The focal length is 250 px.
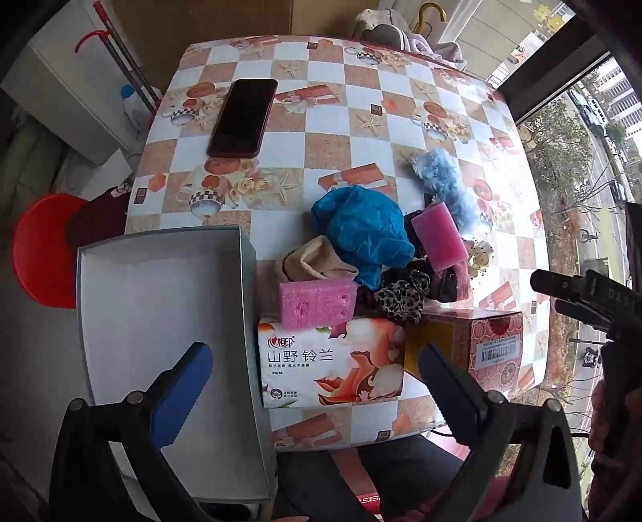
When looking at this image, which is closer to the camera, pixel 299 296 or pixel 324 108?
pixel 299 296

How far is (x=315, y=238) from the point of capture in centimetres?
23.9

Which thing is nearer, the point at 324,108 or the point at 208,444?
the point at 208,444

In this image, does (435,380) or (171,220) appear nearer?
(435,380)

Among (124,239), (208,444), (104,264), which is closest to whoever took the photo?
(124,239)

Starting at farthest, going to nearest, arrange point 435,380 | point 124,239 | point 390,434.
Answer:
point 390,434, point 124,239, point 435,380

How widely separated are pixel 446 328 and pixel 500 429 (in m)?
0.155

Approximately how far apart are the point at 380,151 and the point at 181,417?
37.5cm

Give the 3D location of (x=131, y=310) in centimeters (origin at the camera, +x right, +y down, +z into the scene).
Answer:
(-24.9, 5.0, 26.5)

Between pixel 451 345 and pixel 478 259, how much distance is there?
0.539 ft

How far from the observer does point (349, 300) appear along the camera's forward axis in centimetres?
22.6

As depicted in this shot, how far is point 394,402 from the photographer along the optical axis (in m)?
0.291

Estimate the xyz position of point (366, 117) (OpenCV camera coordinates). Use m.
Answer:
(0.081, -0.247, 0.326)

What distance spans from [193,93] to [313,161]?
259 mm

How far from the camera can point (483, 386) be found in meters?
0.157

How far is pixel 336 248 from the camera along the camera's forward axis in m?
0.241

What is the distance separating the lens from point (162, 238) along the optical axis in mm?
206

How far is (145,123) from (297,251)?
1.047 m

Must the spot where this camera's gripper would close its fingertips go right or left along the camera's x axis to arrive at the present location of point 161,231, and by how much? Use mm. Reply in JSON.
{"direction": "left", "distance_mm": 140}

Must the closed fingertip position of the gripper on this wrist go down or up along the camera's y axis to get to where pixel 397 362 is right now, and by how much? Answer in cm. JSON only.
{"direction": "down", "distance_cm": 5.7}

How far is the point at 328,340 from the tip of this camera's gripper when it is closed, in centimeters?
10.5

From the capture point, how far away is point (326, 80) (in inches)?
12.81

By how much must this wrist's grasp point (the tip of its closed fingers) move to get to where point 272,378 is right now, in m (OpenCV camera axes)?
(-0.041, 0.067, 0.092)

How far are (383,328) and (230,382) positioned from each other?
0.637 feet

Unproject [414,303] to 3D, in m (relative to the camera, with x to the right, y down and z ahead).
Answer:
(0.110, 0.032, 0.255)

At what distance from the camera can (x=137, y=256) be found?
25.4 cm

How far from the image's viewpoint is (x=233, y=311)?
0.924 ft
